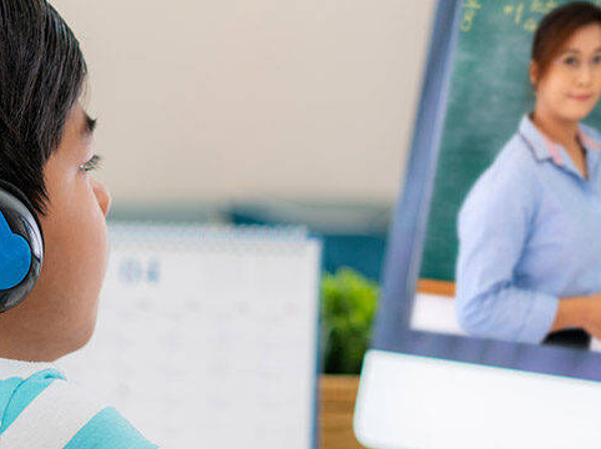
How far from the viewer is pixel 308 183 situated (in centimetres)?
245

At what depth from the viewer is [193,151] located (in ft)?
7.06

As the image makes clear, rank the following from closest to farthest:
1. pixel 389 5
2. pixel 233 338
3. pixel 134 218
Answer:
pixel 233 338 → pixel 134 218 → pixel 389 5

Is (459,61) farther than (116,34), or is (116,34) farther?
(116,34)

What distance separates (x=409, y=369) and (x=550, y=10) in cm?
31

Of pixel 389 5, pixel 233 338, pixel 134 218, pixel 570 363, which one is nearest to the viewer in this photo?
pixel 570 363

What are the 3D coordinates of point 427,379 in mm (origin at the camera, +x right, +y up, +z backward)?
(102, -125, -1055)

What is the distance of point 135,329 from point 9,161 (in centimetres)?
50

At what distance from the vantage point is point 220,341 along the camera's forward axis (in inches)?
45.9

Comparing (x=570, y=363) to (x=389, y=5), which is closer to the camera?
(x=570, y=363)

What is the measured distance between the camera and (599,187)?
3.28 ft

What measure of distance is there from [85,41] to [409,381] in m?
0.95

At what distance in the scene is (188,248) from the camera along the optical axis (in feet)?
3.88

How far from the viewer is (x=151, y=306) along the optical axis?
3.87 ft

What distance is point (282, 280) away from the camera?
1.17 m

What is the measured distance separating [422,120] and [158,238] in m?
0.26

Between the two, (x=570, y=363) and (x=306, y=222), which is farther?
(x=306, y=222)

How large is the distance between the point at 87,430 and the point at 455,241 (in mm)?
512

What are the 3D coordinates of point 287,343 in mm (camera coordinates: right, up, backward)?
(-11, -104, -1157)

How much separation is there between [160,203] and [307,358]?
2.90 ft

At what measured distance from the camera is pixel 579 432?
968 mm

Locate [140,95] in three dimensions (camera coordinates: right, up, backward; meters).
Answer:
(-0.24, 0.19, -2.03)

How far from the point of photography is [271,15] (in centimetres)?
232
